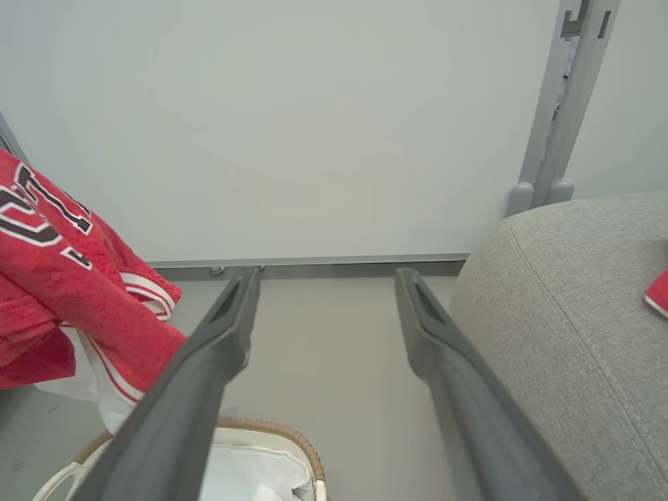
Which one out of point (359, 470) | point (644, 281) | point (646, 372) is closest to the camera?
point (646, 372)

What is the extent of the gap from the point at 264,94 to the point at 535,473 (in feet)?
1.973

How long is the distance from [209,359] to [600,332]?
279mm

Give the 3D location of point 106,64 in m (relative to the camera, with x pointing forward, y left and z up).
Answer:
(0.531, 0.377, 0.309)

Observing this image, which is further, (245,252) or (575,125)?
(245,252)

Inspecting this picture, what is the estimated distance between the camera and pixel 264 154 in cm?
62.0

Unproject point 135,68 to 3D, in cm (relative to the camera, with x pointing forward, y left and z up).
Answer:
(53.6, 32.8, 30.1)

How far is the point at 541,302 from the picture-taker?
29.4 cm

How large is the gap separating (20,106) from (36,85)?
6.3 cm

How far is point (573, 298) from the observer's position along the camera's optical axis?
0.276 meters

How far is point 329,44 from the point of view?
20.16 inches

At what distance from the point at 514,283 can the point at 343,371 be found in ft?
1.217

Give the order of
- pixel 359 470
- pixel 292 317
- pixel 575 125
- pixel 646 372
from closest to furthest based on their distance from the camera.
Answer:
pixel 646 372 < pixel 359 470 < pixel 575 125 < pixel 292 317

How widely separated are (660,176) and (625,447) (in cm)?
62.7

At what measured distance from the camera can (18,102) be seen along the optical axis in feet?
1.870

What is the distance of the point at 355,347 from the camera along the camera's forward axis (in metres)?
0.651

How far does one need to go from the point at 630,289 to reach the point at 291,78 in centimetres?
50.7

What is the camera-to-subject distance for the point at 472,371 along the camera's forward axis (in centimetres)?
7.2

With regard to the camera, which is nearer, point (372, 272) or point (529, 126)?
point (529, 126)

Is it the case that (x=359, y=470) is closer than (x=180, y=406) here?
No

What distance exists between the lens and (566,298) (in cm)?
28.1

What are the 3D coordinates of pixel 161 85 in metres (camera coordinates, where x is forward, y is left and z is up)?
(0.552, 0.290, 0.278)

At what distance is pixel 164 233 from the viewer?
2.413 ft
